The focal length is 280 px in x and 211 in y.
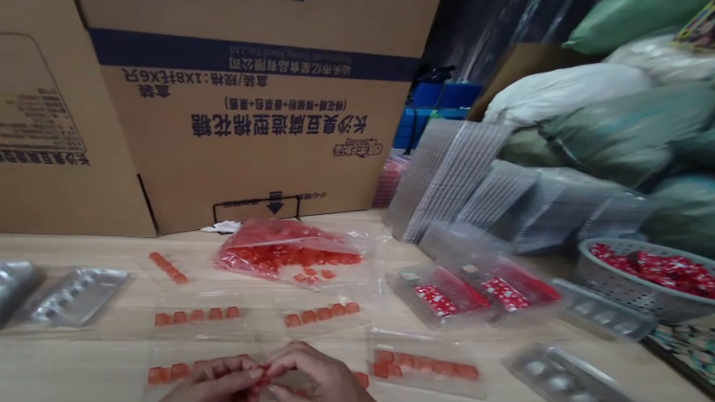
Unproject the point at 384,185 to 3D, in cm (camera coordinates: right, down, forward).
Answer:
(7.1, -5.6, 94.6)

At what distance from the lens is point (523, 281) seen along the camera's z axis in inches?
21.84

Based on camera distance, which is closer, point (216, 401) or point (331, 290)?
point (216, 401)

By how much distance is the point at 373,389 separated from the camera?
339 millimetres

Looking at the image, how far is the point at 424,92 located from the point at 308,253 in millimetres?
1568

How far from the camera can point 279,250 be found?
1.850 feet

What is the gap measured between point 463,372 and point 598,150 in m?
1.02

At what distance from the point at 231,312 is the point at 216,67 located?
55.3cm

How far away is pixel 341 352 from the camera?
37.7cm

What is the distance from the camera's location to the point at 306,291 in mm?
479

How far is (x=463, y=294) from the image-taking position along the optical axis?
0.52 metres

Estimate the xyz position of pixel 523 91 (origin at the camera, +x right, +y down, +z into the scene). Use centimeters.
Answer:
(58.4, -52.3, 138.5)

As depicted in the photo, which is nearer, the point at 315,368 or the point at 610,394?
the point at 315,368

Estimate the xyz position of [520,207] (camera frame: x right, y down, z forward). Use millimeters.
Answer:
(364, 31, 794)

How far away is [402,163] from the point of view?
939mm

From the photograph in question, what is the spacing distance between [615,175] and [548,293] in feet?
2.44

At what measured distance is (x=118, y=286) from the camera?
381 mm

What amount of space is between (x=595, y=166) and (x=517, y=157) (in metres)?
0.32

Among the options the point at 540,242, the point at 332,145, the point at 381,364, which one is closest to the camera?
the point at 381,364

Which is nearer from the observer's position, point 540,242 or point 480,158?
point 480,158

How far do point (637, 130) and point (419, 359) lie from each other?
3.560 feet

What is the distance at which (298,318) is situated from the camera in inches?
16.00

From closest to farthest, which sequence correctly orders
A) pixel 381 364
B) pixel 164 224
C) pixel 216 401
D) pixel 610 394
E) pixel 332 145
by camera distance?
pixel 216 401
pixel 381 364
pixel 610 394
pixel 164 224
pixel 332 145
